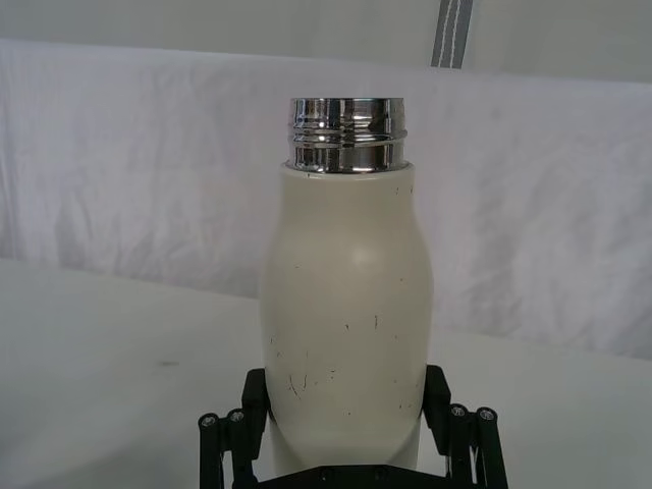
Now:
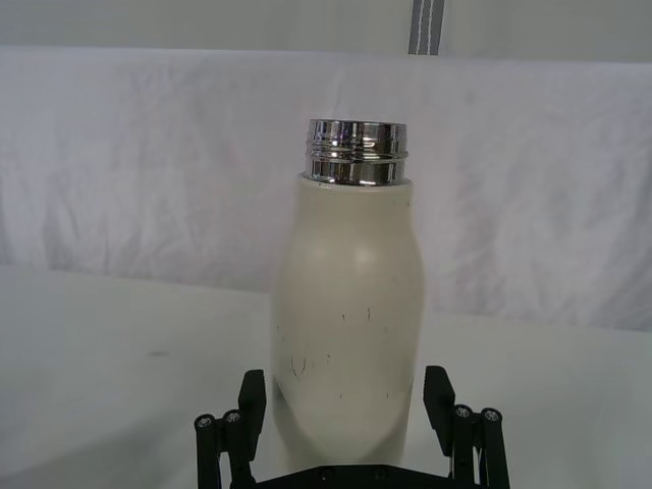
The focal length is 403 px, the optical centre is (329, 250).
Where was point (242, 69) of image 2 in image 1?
[263, 75]
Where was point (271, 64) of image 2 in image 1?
[292, 71]
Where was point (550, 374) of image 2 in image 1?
[567, 405]
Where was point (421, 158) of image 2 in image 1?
[440, 173]
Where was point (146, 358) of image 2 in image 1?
[153, 367]
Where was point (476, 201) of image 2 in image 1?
[495, 219]
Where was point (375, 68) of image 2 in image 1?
[398, 80]
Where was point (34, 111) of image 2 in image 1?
[52, 108]
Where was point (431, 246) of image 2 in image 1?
[446, 262]
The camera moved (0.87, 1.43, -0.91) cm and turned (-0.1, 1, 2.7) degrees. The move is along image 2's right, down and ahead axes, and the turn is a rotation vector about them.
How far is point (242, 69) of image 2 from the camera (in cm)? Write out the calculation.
In image 1: (263, 75)
Lens distortion: small
Without the rotation = (263, 75) rotated by (0.1, -1, -2.7) degrees = (247, 77)
Shift in y = 77 - 69 = 8 px, too small to triangulate
Depth by eye ≈ 51.8 cm
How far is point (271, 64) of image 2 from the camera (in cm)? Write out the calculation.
In image 1: (292, 71)
Lens distortion: small
Without the rotation = (292, 71) rotated by (0.1, -1, -2.7) degrees = (276, 72)
Shift in y = 72 - 64 = 8 px, too small to triangulate
Depth by eye ≈ 51.0 cm
